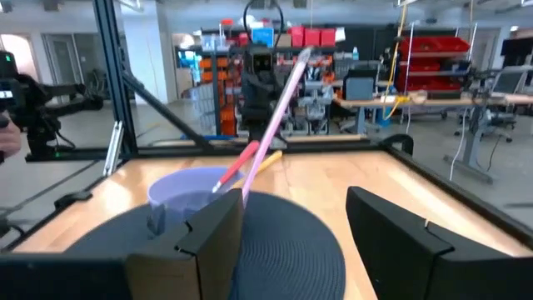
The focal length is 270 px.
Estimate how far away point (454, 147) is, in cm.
342.7
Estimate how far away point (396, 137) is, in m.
0.765
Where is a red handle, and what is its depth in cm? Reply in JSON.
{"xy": [228, 174], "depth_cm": 43.7}
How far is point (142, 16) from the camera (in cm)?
482.6
